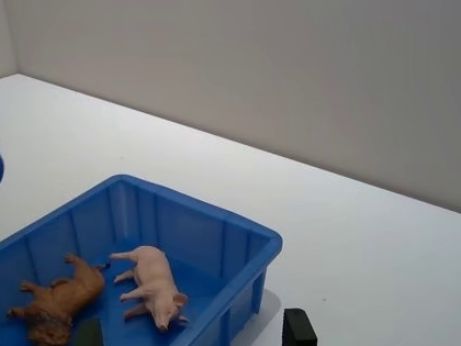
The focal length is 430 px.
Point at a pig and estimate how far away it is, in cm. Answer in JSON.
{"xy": [158, 292], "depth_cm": 34.6}
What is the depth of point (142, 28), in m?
0.649
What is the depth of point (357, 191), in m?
0.516
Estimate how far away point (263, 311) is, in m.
0.368
